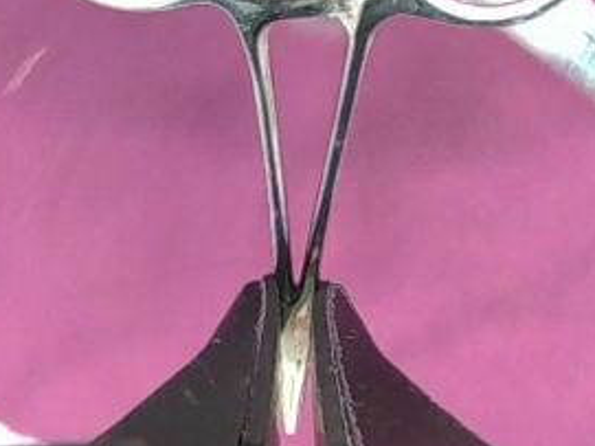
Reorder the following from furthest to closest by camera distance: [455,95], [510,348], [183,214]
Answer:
1. [510,348]
2. [183,214]
3. [455,95]

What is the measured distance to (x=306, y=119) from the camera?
16.6 centimetres

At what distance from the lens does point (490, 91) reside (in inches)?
6.25

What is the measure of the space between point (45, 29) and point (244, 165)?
4.6cm

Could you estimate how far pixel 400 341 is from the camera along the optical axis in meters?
0.21

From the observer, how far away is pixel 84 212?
0.18m

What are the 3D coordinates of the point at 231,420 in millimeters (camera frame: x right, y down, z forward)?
(-7, 20, 87)

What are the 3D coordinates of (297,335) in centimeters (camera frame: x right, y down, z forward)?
(0.0, 1.8, 13.9)

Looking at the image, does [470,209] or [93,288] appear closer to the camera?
[470,209]

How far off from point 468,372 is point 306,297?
87mm

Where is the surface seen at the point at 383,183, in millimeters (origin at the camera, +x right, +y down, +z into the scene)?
(17, -8, 175)

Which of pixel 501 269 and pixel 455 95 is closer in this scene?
pixel 455 95

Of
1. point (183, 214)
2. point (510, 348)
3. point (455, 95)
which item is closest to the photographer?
point (455, 95)

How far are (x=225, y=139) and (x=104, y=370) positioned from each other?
0.08m

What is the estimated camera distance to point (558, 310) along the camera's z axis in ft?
0.65

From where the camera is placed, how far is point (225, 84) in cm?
16.1

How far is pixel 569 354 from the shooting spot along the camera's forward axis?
207mm

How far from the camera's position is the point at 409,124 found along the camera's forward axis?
165 mm

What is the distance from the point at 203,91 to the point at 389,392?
84mm

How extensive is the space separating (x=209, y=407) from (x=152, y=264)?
0.11 metres

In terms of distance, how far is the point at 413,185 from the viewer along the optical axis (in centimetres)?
17.5

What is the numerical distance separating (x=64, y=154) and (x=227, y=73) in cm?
4.0
